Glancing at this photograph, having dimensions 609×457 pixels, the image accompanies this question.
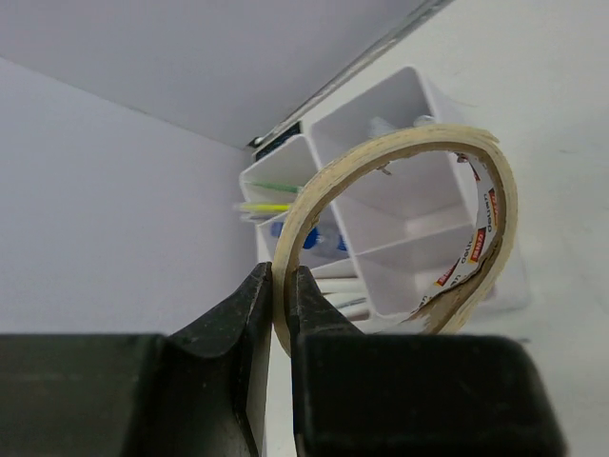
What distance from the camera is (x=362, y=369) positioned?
32mm

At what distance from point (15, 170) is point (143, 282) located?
18.6 cm

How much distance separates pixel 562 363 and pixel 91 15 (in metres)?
0.543

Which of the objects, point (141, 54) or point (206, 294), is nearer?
point (141, 54)

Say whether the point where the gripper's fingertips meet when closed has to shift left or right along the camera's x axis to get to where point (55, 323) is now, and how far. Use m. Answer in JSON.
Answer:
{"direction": "left", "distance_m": 0.250}

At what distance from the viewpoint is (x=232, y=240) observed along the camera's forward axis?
1.909 feet

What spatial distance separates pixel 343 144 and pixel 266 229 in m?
0.110

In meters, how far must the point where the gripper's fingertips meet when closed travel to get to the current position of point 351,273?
0.186

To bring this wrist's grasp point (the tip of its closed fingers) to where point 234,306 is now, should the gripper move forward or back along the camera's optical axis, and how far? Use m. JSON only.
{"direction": "back", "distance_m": 0.050}

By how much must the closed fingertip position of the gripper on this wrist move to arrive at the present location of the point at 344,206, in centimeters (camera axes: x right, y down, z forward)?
(4.3, -3.7, 14.6)

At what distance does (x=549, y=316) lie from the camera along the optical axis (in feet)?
0.874

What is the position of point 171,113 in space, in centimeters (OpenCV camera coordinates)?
(-18.7, -17.6, 55.4)

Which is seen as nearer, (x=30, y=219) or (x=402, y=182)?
(x=402, y=182)

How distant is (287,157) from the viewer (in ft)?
1.080

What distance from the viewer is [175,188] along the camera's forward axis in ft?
1.778

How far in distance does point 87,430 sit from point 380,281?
28.7cm

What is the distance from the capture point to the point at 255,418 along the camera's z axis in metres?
0.080

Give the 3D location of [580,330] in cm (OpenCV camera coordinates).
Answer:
(19.3, 6.7, 25.2)

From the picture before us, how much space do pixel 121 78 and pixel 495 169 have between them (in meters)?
0.503

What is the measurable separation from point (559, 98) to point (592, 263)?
5.12 inches

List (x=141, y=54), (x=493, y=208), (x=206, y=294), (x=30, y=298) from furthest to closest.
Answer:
(x=206, y=294) → (x=141, y=54) → (x=30, y=298) → (x=493, y=208)

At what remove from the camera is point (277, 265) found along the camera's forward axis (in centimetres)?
13.4

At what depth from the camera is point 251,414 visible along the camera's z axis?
0.246ft

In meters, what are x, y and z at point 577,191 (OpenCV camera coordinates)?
(0.203, -0.029, 0.268)

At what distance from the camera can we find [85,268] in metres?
0.426

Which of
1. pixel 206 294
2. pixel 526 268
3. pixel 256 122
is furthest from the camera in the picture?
pixel 256 122
